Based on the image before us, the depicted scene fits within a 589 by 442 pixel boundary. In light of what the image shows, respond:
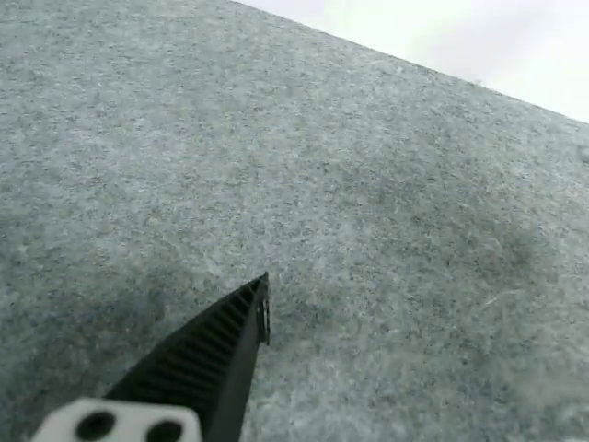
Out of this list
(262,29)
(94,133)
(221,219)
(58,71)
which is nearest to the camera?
(221,219)

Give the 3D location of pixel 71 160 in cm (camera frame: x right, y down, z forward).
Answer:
(-12.9, -3.5, 24.1)

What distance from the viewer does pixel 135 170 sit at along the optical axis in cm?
24.5

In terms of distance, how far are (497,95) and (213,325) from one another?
0.38 m

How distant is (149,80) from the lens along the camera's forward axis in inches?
12.10

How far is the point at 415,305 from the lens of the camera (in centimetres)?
21.6

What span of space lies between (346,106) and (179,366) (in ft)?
0.91

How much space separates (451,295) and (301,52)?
259mm

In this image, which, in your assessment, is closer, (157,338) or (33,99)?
(157,338)

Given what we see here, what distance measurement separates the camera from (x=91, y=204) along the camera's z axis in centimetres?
22.2

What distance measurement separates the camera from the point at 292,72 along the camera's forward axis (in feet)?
1.15

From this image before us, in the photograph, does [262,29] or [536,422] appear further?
[262,29]

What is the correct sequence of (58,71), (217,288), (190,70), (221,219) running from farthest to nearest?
(190,70) → (58,71) → (221,219) → (217,288)

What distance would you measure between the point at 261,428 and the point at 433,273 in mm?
126

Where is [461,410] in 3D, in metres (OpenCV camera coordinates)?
(0.073, 0.083, 0.184)

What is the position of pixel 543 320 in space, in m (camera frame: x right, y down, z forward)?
(0.134, 0.054, 0.225)

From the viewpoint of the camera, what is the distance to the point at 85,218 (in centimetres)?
21.6

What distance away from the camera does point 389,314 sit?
20.9 centimetres

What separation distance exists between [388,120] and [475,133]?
0.07m

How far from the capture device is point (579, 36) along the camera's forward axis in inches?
13.69

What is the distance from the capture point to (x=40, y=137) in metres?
0.25

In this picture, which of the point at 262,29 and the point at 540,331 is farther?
the point at 262,29

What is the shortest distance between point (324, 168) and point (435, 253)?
3.50 inches
